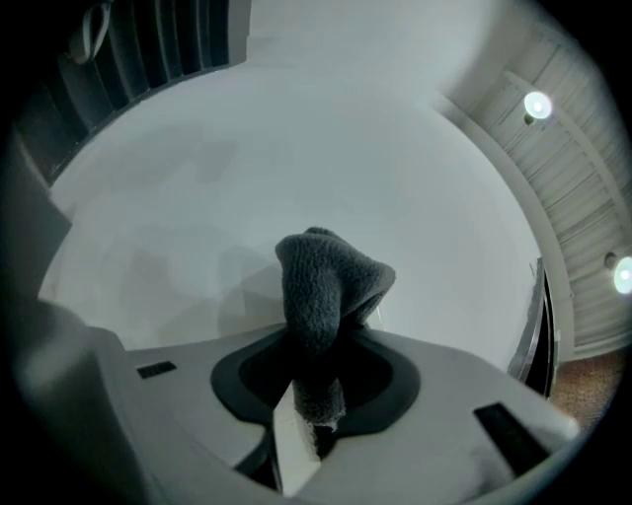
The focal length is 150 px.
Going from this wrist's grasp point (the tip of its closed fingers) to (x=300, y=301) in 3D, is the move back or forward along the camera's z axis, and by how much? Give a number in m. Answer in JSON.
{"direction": "back", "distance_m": 0.026}

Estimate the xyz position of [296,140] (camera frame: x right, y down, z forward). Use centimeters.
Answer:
(-3.2, -17.6, 21.2)

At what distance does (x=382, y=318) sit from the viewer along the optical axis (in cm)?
13.2

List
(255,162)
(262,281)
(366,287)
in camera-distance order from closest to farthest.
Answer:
(366,287) → (262,281) → (255,162)

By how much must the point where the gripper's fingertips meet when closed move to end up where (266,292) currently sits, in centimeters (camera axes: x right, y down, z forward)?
(-3.7, -1.4, 1.8)

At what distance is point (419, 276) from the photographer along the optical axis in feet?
0.524

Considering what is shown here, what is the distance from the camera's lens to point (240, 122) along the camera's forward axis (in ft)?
0.703

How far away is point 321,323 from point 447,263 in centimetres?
21.6

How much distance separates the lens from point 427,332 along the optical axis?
0.442 feet

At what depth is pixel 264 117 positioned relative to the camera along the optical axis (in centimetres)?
23.1

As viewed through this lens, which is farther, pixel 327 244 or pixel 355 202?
pixel 355 202

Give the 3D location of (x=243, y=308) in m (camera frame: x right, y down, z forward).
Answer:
(-0.062, 0.052, 0.116)

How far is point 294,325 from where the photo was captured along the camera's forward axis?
78 mm

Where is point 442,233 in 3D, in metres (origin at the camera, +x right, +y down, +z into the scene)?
(0.204, -0.024, 0.198)

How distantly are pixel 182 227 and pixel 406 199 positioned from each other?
0.982ft

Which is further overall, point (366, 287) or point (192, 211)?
point (192, 211)

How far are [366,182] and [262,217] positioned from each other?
153 mm

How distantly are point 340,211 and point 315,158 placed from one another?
0.099 metres

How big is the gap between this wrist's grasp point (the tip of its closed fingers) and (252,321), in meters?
0.048

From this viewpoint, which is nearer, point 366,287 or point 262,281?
point 366,287

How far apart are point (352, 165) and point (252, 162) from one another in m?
0.147

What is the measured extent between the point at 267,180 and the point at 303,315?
0.162m

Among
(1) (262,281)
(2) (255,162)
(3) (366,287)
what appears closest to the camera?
(3) (366,287)

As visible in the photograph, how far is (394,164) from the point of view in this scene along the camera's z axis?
0.239 meters

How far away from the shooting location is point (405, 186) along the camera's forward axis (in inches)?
8.58

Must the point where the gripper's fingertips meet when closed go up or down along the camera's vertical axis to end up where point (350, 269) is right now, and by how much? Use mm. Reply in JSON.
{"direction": "up", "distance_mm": 40}

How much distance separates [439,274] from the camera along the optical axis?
0.167 meters
